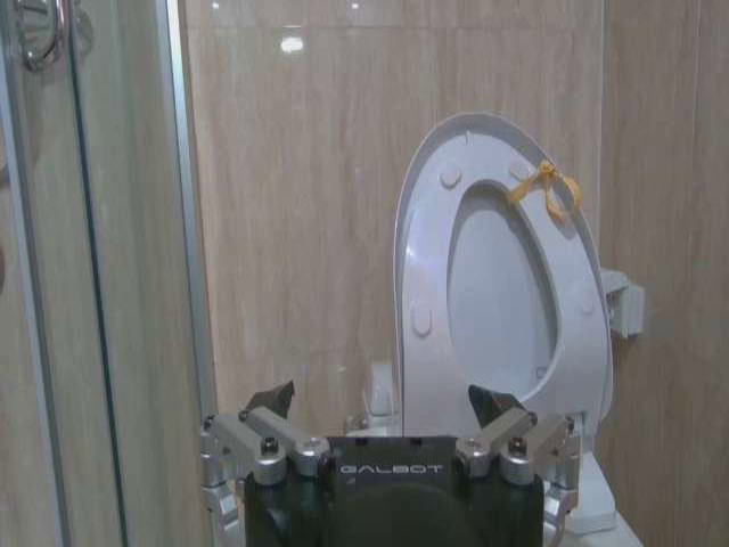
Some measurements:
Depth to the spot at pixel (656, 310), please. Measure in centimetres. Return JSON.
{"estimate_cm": 88.5}

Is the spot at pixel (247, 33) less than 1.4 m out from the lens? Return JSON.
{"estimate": true}

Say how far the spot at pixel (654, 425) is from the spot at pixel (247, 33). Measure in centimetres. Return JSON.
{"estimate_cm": 123.2}

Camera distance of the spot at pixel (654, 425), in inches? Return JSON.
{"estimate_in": 35.8}

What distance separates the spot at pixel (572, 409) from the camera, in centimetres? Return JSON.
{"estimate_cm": 66.4}

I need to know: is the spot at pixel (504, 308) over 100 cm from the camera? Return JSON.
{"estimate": false}

